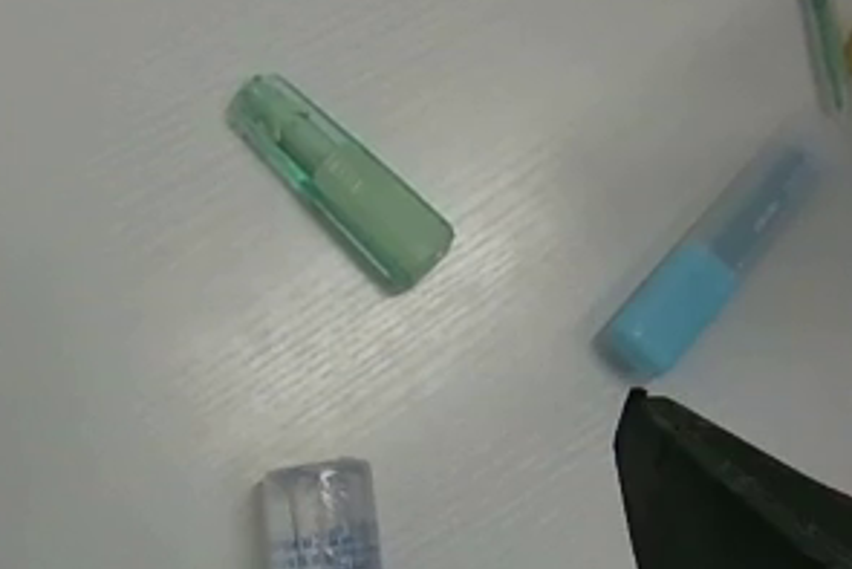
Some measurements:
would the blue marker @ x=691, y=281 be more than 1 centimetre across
Yes.
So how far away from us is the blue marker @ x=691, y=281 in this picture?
371 millimetres.
